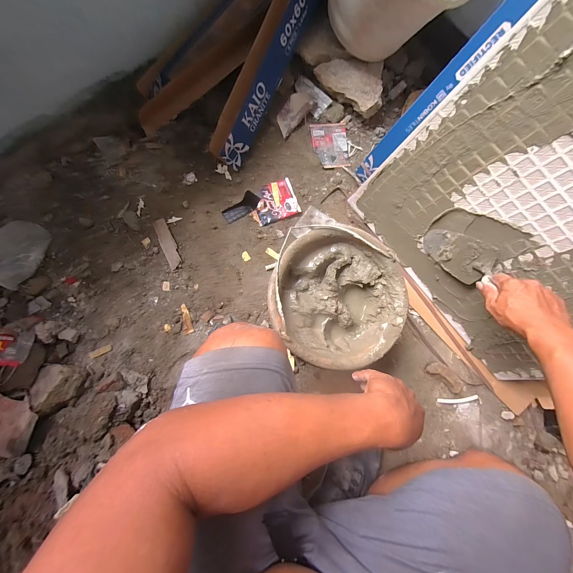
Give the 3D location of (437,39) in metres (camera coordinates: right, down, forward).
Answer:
(0.394, -0.644, 0.648)

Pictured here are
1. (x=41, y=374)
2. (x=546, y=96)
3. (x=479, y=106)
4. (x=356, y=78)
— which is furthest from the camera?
(x=356, y=78)

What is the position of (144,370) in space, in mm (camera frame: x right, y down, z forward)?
(-324, 192, 567)

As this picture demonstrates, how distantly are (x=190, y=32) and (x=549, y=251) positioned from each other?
2.769 feet

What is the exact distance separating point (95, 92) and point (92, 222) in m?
0.271

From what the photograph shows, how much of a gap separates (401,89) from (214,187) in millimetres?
558

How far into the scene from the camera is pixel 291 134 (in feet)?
2.040

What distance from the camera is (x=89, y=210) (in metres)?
0.588

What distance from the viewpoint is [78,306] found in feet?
1.904

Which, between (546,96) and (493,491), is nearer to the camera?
(493,491)

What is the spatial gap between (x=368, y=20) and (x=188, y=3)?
37.2cm

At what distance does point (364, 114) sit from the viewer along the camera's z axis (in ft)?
2.014

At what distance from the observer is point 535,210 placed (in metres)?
0.411

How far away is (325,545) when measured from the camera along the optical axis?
0.318 m

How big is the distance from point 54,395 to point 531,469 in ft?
3.762

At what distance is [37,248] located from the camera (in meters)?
0.568

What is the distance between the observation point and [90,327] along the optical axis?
1.905 feet

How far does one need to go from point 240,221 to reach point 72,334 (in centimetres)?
46.4

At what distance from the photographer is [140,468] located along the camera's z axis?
0.565ft

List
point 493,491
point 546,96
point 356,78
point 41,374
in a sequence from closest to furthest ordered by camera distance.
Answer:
point 493,491, point 546,96, point 41,374, point 356,78

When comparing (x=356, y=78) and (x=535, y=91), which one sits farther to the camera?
(x=356, y=78)

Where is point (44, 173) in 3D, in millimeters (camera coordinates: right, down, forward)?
(-548, -255, 562)

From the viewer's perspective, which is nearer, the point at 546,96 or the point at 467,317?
the point at 546,96
